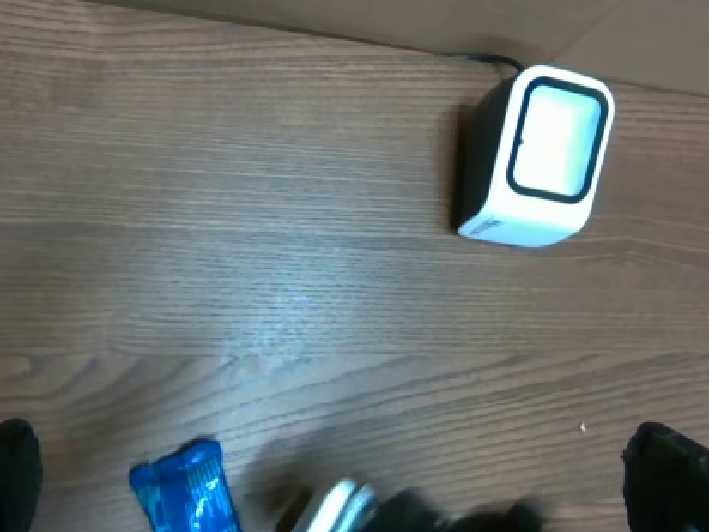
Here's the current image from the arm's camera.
The blue packet sideways from the fingers: how far? Tell me briefly.

Roughly 9.4 centimeters to the left.

What depth does the camera see the blue packet at? Tell me briefly.

Roughly 35.7 centimeters.

